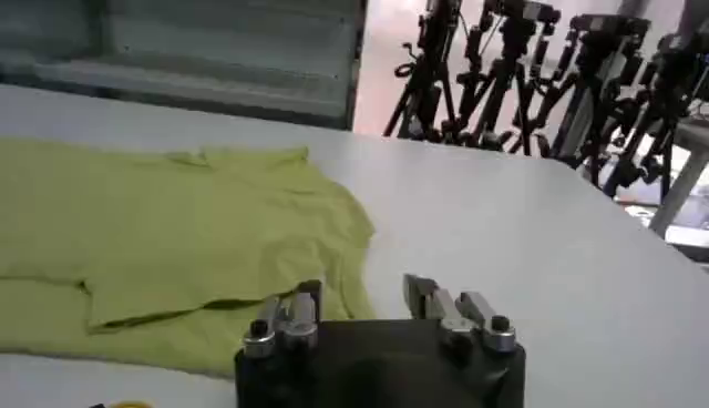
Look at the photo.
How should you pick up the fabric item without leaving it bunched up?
Pinch an edge and lift gently
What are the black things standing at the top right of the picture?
A row of tripods
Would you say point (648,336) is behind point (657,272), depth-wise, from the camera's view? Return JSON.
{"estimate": false}
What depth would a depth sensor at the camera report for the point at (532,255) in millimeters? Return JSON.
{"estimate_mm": 390}
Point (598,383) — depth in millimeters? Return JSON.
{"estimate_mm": 254}
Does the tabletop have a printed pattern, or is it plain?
Plain, no pattern
